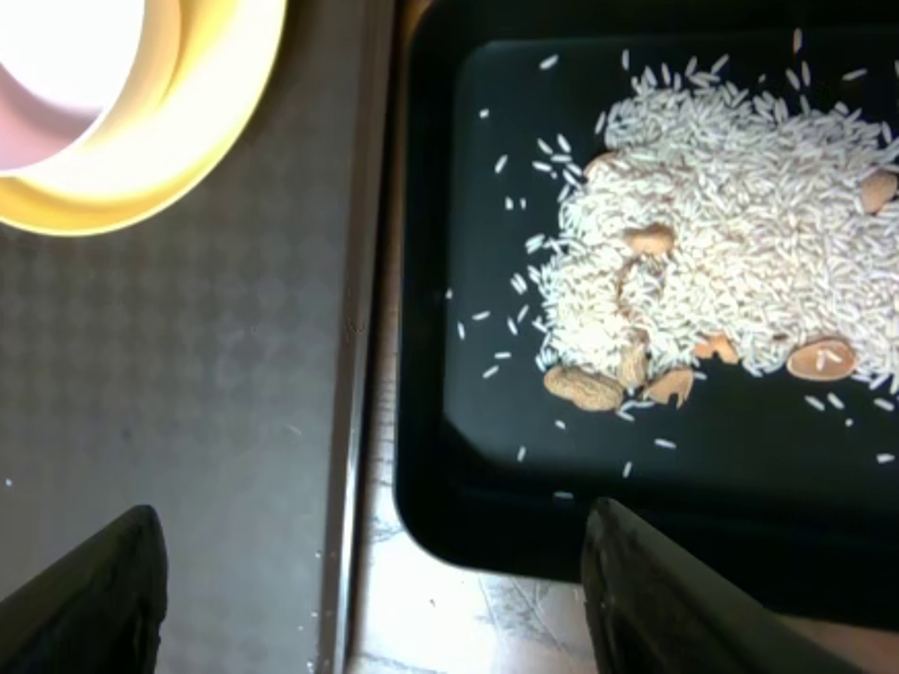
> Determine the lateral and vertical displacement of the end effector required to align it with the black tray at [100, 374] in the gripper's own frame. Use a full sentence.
The in-plane displacement from the gripper axis to the black tray at [100, 374] amounts to 11.5 centimeters to the left and 7.3 centimeters down.
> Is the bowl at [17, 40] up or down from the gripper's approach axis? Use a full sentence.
In the gripper frame, pointing straight at the bowl at [17, 40] requires the gripper to move up.
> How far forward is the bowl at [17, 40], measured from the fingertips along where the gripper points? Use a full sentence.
To be level with the bowl at [17, 40], the gripper must still advance 22.4 centimeters.
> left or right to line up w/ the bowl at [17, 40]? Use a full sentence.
To grasp the bowl at [17, 40], the jaws have to slide left.
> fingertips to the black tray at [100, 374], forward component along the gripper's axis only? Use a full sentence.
Ignoring sideways offset, the black tray at [100, 374] is ahead of the fingertips along the approach axis by 18.2 centimeters.
